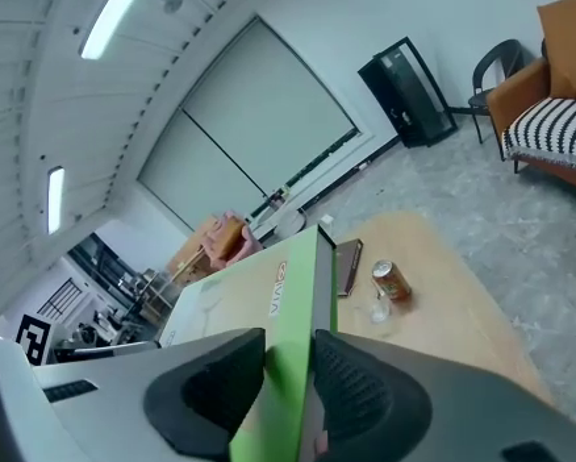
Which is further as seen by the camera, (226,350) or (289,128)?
(289,128)

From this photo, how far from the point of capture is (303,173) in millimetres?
3155

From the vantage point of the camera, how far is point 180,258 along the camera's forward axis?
12.639ft

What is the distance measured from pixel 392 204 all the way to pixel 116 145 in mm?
4082

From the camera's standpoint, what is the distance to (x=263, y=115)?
9.073 feet

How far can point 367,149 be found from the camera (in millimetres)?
2638

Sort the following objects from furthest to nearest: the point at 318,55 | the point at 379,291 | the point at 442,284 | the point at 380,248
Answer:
the point at 318,55, the point at 380,248, the point at 379,291, the point at 442,284

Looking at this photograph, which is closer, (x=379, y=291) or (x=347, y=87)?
(x=379, y=291)

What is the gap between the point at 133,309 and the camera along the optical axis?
17.849ft

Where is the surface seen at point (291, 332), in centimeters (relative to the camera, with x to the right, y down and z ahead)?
(0.2, 5.8, 10.6)

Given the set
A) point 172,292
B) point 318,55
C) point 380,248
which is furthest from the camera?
point 172,292

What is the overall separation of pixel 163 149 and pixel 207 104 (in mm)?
1171

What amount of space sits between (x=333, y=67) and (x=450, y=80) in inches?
57.11

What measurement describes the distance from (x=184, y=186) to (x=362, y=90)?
131.35 inches

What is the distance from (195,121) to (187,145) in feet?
1.42

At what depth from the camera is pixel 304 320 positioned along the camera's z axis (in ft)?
0.35

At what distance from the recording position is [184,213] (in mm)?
3747

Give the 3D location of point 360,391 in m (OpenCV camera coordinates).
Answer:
(0.029, 0.064, 0.063)

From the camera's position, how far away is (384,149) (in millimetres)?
2580

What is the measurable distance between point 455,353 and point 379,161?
105.20 inches

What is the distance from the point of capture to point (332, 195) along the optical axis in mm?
2827

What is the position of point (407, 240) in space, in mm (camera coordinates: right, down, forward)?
(410, 31, 622)
